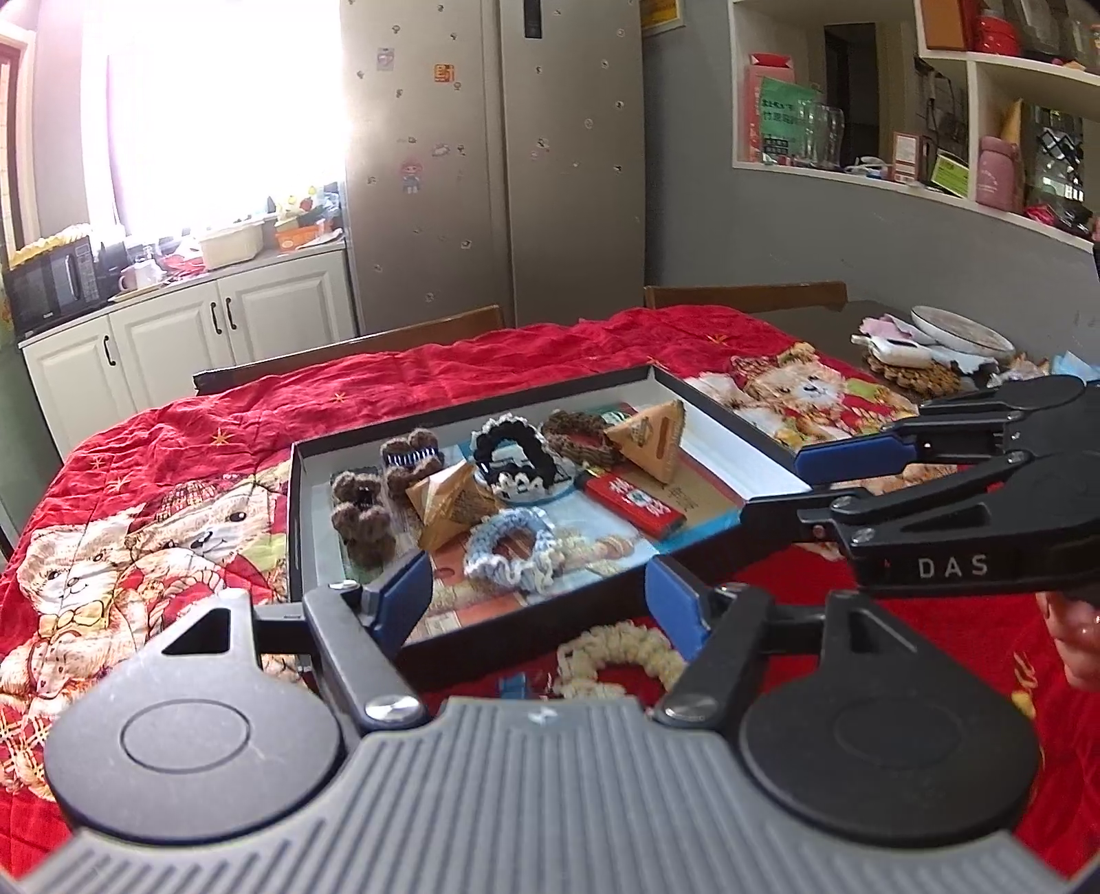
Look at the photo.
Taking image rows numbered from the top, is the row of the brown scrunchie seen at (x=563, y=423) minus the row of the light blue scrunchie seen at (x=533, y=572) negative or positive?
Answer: Negative
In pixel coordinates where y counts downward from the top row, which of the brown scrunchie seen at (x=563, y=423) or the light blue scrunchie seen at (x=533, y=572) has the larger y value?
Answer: The light blue scrunchie
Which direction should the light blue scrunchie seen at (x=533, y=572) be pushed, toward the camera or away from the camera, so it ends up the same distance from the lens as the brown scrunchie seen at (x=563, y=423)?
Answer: Away from the camera
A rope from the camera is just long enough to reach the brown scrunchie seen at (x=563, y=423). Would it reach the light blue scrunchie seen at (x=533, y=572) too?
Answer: Yes
